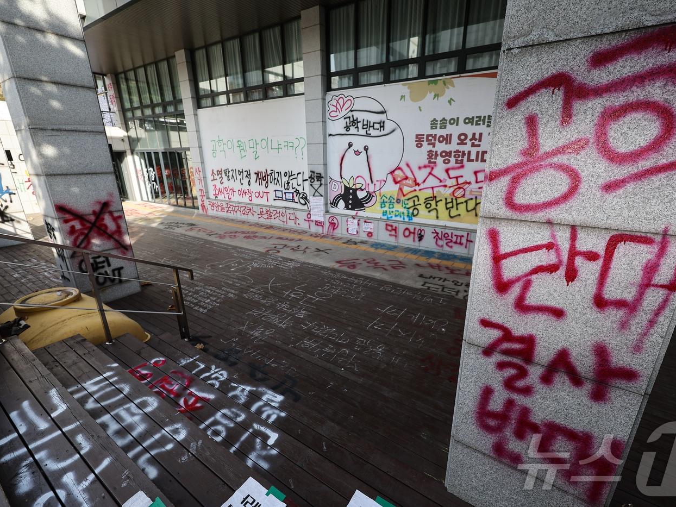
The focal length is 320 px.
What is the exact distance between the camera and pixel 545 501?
222cm

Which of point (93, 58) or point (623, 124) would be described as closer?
point (623, 124)

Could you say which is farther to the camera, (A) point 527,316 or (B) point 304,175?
(B) point 304,175

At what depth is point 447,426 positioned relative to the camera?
3.39m

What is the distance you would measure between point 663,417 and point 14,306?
803 cm

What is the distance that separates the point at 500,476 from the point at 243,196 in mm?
13267

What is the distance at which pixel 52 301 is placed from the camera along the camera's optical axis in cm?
472

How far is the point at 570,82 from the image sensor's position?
1.54 meters

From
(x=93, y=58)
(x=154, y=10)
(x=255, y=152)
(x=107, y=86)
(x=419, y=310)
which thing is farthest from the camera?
(x=107, y=86)

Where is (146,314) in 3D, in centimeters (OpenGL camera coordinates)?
(-346, -111, -600)

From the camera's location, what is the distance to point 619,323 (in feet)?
5.56

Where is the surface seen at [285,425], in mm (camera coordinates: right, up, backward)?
(-544, -1804, -3395)

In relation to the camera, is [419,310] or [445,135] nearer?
[419,310]

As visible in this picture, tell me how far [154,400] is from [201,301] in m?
3.36

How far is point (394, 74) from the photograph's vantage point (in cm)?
909

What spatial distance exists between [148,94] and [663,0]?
2059 centimetres

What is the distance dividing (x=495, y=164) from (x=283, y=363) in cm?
377

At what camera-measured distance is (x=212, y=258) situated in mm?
9073

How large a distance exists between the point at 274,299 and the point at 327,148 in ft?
20.4

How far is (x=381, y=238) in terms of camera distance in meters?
10.3

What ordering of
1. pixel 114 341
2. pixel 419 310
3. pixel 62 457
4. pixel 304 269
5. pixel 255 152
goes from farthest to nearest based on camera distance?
1. pixel 255 152
2. pixel 304 269
3. pixel 419 310
4. pixel 114 341
5. pixel 62 457

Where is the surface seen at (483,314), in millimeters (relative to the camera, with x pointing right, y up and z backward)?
(969, -406, -2072)

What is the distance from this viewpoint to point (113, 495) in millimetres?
2149
